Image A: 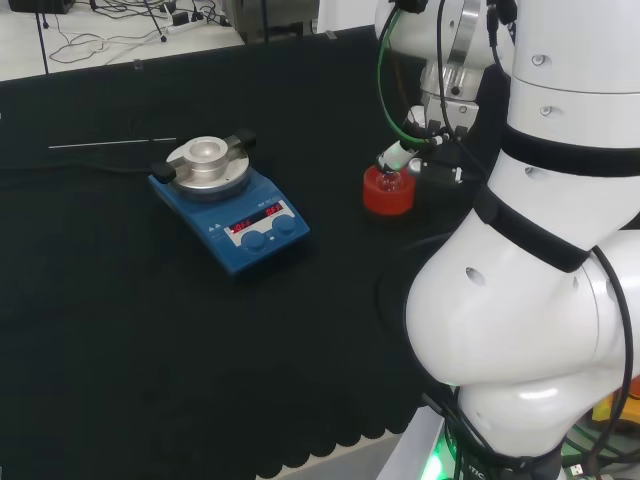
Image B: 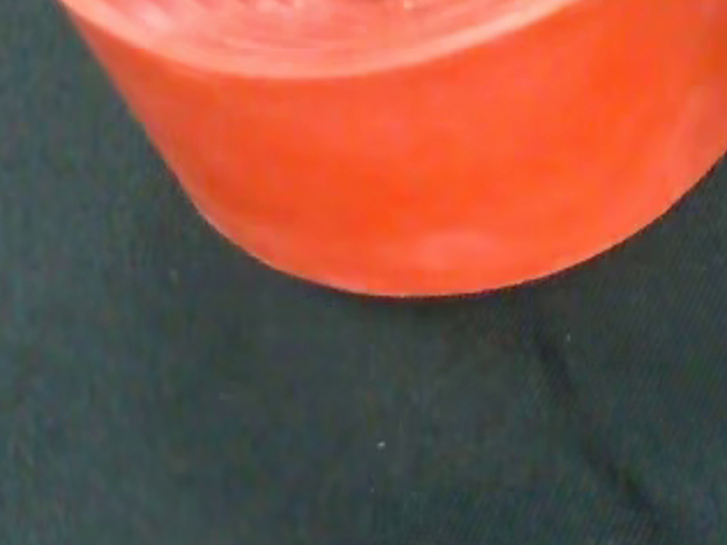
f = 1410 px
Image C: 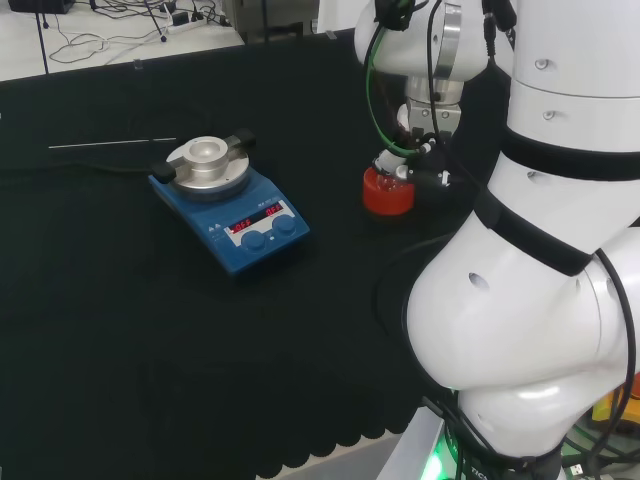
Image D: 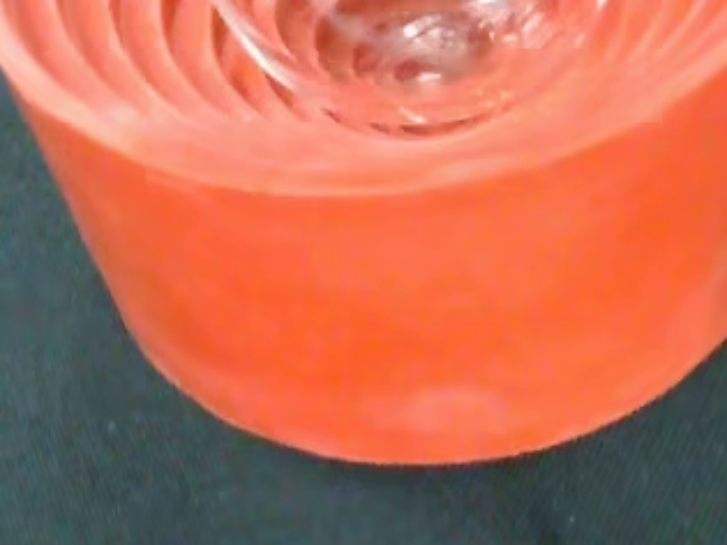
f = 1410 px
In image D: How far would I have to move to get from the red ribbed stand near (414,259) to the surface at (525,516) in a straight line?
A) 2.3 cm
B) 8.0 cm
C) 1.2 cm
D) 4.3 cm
D
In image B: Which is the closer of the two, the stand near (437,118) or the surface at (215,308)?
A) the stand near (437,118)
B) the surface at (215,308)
A
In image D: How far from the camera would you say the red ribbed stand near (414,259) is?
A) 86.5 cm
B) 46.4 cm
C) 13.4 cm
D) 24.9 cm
C
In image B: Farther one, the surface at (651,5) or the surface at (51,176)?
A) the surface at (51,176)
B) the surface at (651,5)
A
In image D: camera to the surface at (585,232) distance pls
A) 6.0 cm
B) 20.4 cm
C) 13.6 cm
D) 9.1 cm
C
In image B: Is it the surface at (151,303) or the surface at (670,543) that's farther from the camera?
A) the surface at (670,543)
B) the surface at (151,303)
B
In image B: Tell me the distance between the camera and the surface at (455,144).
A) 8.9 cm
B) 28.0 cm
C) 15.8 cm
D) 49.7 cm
C
